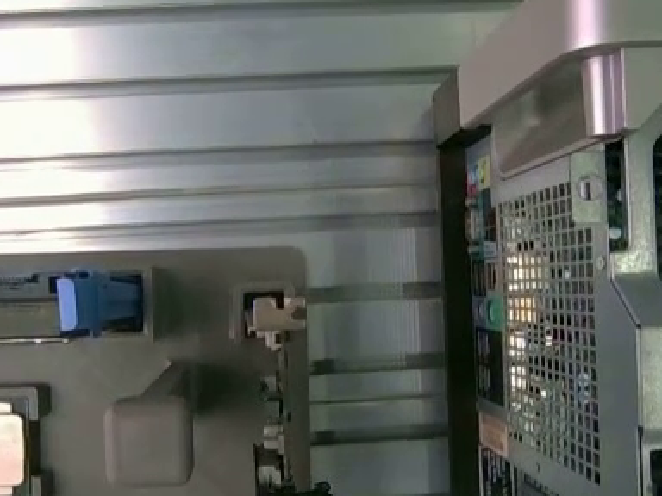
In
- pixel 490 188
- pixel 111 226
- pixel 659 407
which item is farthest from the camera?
pixel 111 226

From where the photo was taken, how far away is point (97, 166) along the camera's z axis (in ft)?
1.212

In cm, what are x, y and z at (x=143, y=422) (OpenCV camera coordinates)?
(-6.3, 5.9, 22.1)

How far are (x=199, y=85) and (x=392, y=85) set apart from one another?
10.7 centimetres

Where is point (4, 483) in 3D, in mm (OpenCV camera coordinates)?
(-170, 122, 329)

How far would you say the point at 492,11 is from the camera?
1.308 ft

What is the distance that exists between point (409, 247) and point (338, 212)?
0.044 metres

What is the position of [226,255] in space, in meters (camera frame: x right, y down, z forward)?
(-0.057, 0.004, 0.369)

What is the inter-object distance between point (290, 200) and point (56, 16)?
165mm

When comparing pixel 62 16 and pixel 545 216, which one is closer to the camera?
pixel 545 216

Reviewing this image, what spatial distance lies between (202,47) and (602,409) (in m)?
0.273

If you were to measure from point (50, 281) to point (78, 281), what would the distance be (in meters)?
0.014

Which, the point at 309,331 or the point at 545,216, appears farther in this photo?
the point at 309,331

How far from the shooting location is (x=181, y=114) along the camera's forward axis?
0.376m

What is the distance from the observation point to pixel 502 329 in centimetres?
33.4

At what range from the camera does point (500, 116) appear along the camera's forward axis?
1.027 feet

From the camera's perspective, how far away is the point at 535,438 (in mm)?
298

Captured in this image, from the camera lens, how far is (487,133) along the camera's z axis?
345 mm

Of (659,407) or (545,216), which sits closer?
(659,407)

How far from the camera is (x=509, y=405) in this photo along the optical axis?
0.326 metres

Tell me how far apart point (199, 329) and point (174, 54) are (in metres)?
0.153

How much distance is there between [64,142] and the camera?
1.207 ft

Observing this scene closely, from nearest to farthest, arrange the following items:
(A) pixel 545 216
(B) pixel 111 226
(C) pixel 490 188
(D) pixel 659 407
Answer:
(D) pixel 659 407, (A) pixel 545 216, (C) pixel 490 188, (B) pixel 111 226
